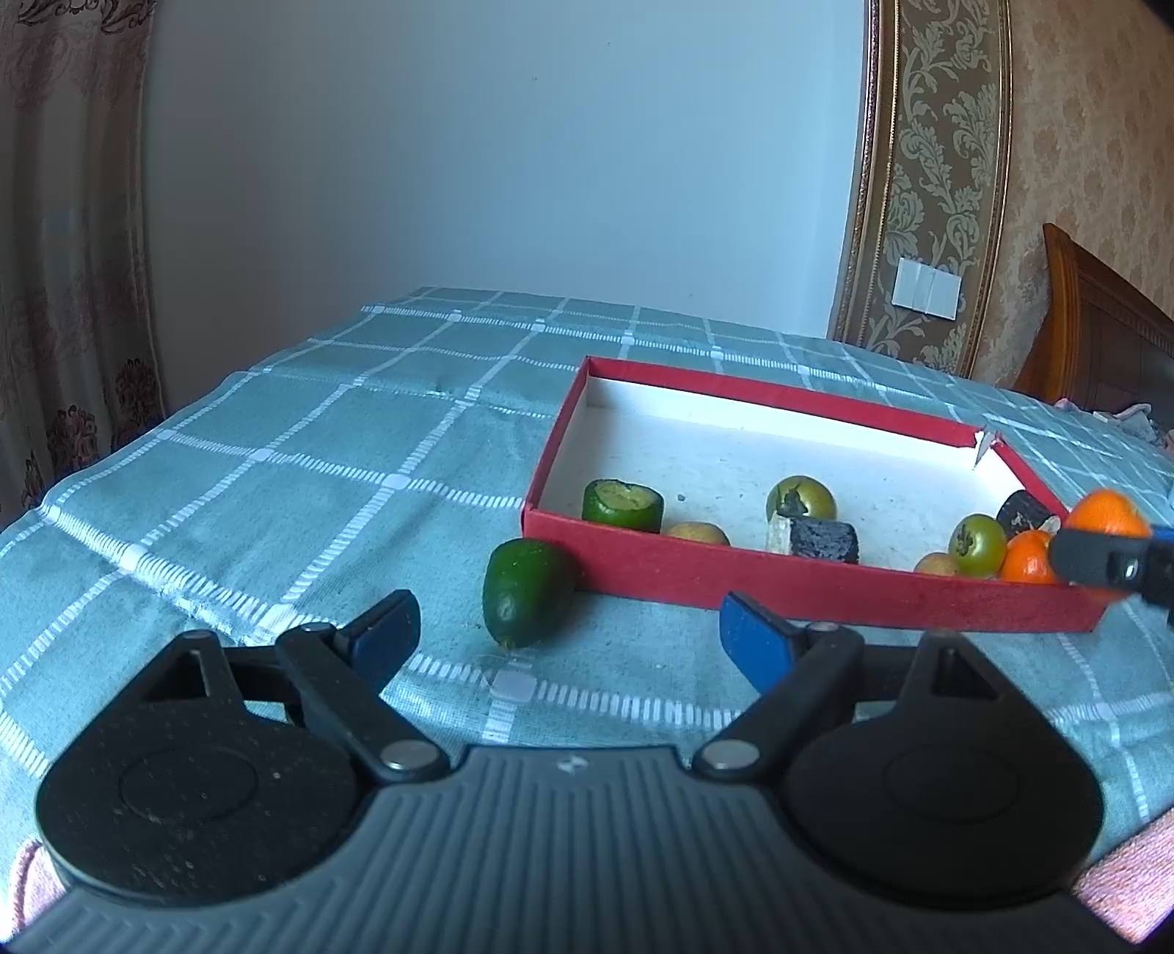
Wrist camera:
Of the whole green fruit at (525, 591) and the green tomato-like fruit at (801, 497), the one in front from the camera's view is the whole green fruit.
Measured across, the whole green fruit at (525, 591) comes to 3 centimetres.
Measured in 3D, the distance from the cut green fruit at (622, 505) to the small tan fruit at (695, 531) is 3 centimetres.
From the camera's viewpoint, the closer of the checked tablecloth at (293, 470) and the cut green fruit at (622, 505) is the cut green fruit.
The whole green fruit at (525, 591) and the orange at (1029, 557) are 24 centimetres apart.
